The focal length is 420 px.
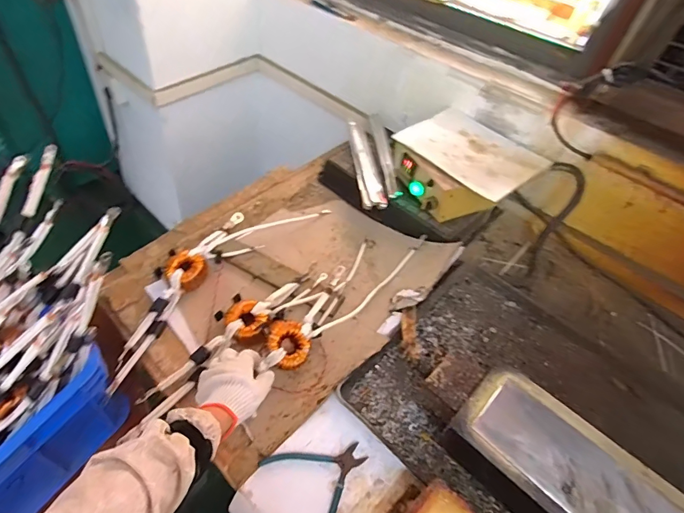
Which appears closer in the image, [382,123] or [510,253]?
[510,253]

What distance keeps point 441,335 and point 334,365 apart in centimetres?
20.0

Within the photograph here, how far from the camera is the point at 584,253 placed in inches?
37.05

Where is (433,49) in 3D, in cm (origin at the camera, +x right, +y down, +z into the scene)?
(20.5, -47.9, 100.3)

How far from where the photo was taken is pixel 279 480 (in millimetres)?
565

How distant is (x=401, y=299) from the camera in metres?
0.757

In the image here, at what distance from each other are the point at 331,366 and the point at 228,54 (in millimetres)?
1136

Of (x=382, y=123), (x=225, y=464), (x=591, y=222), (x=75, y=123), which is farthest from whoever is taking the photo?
(x=75, y=123)

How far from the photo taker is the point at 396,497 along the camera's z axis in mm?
578

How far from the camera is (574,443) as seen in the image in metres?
0.580

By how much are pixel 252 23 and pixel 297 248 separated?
2.916ft

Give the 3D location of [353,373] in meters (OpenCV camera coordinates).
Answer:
(0.014, 0.186, 0.666)

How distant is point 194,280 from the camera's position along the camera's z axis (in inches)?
31.04

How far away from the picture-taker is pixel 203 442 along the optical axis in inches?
17.80

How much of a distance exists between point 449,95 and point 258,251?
22.20 inches

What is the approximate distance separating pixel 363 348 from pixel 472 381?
176mm

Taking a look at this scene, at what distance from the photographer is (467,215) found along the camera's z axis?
35.47 inches

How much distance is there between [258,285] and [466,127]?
1.867ft

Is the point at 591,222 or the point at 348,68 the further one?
the point at 348,68

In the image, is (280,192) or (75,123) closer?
(280,192)

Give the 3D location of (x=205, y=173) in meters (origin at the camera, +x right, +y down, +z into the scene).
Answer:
(-0.543, -0.327, 1.586)

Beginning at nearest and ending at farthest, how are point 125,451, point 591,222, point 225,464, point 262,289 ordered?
1. point 125,451
2. point 225,464
3. point 262,289
4. point 591,222

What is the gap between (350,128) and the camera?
1.026 meters
